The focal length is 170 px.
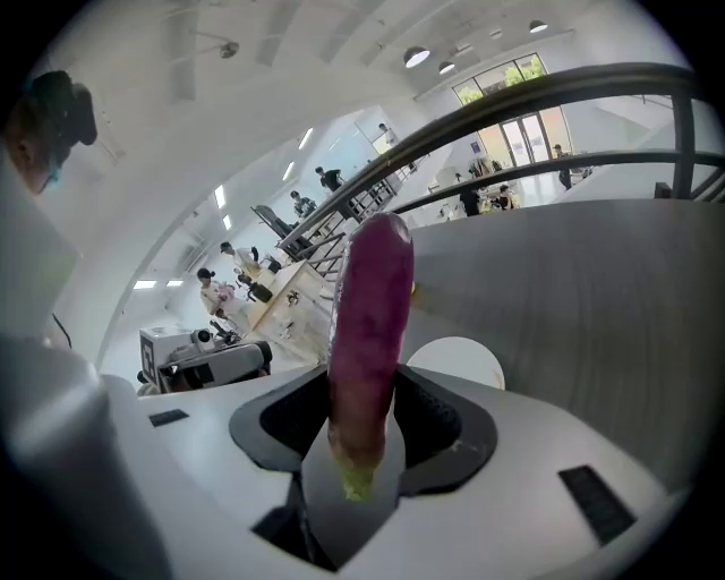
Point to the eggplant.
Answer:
[368, 330]

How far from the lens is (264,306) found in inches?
60.93

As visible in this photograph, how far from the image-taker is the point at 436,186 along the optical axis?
22.267ft

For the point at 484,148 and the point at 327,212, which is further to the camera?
the point at 484,148

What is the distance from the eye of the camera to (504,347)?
0.646ft

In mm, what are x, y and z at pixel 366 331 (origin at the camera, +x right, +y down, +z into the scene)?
(1, 24, 79)

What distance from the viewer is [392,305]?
0.08m

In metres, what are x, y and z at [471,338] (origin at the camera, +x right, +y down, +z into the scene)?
(0.174, 0.092, 0.242)

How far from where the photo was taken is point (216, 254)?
196.86 inches

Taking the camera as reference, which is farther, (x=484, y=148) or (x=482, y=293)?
(x=484, y=148)

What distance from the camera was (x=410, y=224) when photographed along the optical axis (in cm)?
369.2

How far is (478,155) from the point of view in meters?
5.19

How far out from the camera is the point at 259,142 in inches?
72.35

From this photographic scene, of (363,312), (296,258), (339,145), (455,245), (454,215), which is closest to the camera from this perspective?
(363,312)

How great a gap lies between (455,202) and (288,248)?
6.29 meters

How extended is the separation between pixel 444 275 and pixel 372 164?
1.723ft

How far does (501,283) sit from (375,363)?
0.31 m

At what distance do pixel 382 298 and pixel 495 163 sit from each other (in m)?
8.67
